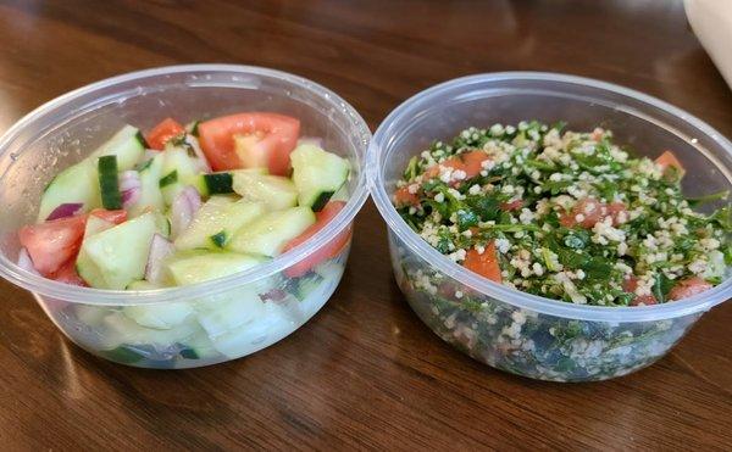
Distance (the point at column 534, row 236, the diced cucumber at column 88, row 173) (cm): 14.2
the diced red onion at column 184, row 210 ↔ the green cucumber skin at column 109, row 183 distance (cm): 2.6
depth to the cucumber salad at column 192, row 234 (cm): 29.6
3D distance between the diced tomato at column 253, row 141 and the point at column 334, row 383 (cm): 8.7
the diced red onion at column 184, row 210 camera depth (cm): 31.0
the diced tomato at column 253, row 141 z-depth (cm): 33.1
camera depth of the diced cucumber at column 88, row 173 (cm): 32.0
